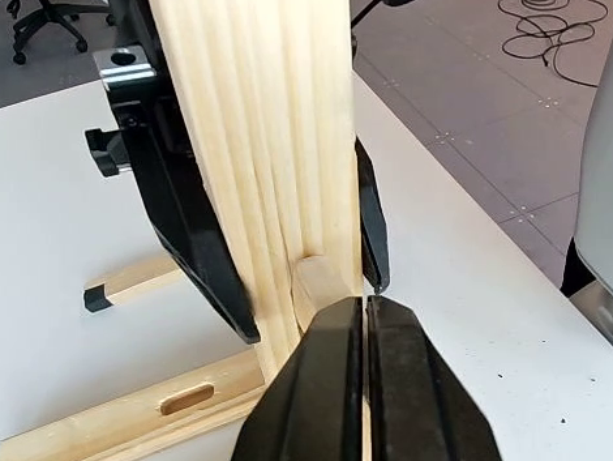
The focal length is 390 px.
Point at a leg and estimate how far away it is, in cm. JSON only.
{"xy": [256, 99], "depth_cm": 9.4}
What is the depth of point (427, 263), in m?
0.300
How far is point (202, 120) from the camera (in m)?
0.095
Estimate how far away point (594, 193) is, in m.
0.208
